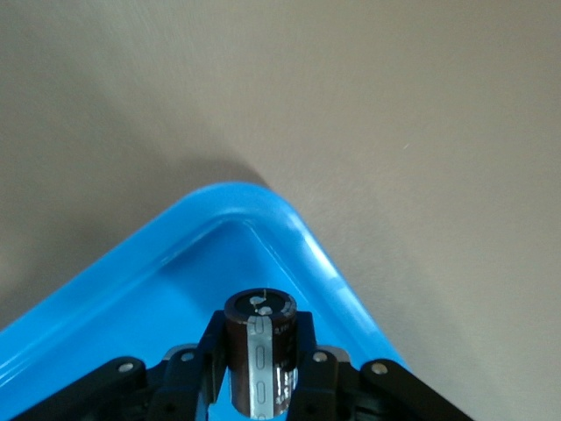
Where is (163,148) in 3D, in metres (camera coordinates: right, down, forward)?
(-0.058, -0.032, 0.165)

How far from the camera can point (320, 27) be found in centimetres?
16.3

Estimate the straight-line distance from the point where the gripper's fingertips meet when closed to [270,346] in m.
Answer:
0.04

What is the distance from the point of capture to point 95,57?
0.15 m

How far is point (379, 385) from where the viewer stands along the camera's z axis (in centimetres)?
10.1

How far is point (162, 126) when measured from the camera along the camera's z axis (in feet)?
0.53

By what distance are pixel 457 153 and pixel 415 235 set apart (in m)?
0.05

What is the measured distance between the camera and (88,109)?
156mm

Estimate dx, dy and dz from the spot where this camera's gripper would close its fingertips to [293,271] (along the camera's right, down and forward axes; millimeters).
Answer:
(16, -32, 18)

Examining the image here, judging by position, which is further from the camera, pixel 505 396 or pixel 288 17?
pixel 505 396

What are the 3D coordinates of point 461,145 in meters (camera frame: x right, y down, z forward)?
(0.100, -0.039, 0.189)

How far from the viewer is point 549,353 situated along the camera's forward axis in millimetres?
234

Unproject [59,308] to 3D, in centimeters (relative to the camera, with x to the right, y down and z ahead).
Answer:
(-9.5, 4.0, 14.2)

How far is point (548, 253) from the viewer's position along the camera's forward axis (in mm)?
215

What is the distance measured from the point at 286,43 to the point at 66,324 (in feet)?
0.53

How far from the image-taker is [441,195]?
19.4 cm

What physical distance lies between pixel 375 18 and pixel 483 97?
2.92 inches

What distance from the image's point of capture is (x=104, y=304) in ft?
0.57

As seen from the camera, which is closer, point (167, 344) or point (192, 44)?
point (192, 44)

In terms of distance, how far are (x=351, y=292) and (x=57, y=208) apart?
0.15 meters

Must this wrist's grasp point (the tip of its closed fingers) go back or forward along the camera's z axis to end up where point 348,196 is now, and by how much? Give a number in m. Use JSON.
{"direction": "forward", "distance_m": 0.021}

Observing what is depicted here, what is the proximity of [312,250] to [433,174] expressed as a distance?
8.7 cm

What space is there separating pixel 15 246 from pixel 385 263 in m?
0.19

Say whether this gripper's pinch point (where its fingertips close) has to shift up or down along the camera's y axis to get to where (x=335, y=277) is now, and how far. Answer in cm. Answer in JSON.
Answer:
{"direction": "up", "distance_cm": 3.2}

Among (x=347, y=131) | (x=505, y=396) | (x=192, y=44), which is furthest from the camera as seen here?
(x=505, y=396)

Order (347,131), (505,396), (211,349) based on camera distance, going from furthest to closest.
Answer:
1. (505,396)
2. (347,131)
3. (211,349)

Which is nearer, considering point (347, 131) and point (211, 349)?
point (211, 349)
